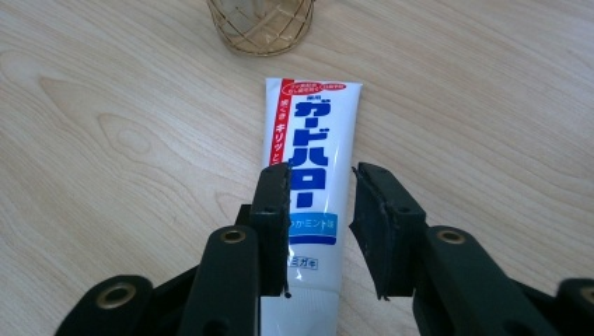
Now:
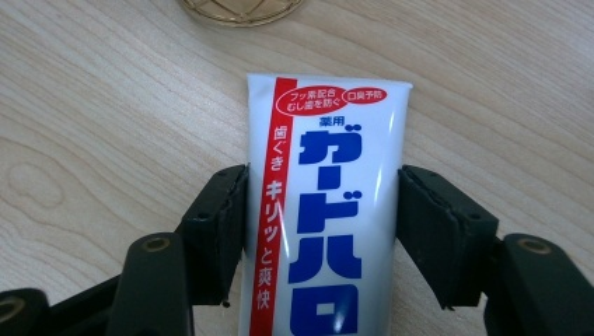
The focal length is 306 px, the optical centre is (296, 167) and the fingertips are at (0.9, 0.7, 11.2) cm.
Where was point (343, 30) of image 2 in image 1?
[323, 58]
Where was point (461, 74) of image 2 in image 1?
[395, 82]
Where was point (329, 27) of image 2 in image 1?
[315, 57]
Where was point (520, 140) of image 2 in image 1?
[433, 117]
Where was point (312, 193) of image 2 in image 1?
[302, 129]
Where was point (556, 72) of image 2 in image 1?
[454, 81]
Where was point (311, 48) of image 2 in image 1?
[303, 68]
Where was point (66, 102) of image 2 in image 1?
[155, 97]
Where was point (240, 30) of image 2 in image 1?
[261, 58]
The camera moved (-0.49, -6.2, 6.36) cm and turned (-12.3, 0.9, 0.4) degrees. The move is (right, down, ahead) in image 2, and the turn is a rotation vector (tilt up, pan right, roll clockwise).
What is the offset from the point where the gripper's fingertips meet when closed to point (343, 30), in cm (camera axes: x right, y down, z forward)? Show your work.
In image 1: (323, 58)
Lens distortion: small
Without the rotation = (323, 58) rotated by (12.3, -0.9, -0.4) degrees = (320, -24)
Disparity in y = -24 − 30 = -54 px
Pixels from centre = -24 − 167 = -191 px
Depth = (focal length × move down − pixels from centre × move ahead) / disparity = (306 × (-6.2) − (-191) × 6.36) / (-54) = (-1897.2 − (-1214.76)) / (-54) = -682.44 / (-54) = 12.6 cm
Right of the camera = (x − centre x) × depth / focal length = (343 − 296) × 12.6 / 306 = 1.9 cm
Down from the camera = (y − centre y) × depth / focal length = (30 − 167) × 12.6 / 306 = -5.6 cm
From the fingertips = (right, down, depth) − fingertips = (1.9, -5.6, 12.6) − (0.9, 0.7, 11.2) = (1.0, -6.3, 1.4) cm
Is that point where the fingertips would close? no
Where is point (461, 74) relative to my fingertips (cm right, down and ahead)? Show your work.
In image 1: (395, 82)
Lens distortion: small
Without the rotation = (395, 82) rotated by (12.3, -0.9, -0.4) degrees = (397, 5)
Disparity in y = 5 − 74 = -69 px
Pixels from centre = 5 − 167 = -162 px
Depth = (focal length × move down − pixels from centre × move ahead) / disparity = (306 × (-6.2) − (-162) × 6.36) / (-69) = (-1897.2 − (-1030.32)) / (-69) = -866.88 / (-69) = 12.6 cm
Right of the camera = (x − centre x) × depth / focal length = (461 − 296) × 12.6 / 306 = 6.8 cm
Down from the camera = (y − centre y) × depth / focal length = (74 − 167) × 12.6 / 306 = -3.8 cm
From the fingertips = (right, down, depth) − fingertips = (6.8, -3.8, 12.6) − (0.9, 0.7, 11.2) = (5.9, -4.5, 1.4) cm
Is that point where the fingertips would close? no
